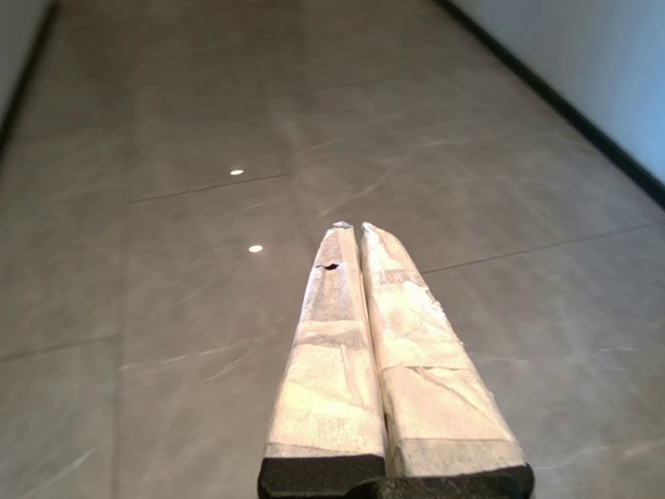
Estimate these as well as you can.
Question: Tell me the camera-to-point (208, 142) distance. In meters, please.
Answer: Approximately 1.45 m

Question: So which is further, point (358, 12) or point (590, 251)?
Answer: Point (358, 12)

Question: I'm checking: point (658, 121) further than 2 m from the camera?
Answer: No

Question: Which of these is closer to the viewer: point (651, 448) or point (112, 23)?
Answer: Point (651, 448)

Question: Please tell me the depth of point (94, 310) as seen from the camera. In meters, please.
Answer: Approximately 1.01 m

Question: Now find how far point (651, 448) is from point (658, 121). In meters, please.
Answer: Approximately 0.78 m

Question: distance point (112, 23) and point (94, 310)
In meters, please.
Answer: Approximately 1.62 m

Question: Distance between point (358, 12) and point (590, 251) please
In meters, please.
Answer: Approximately 1.49 m

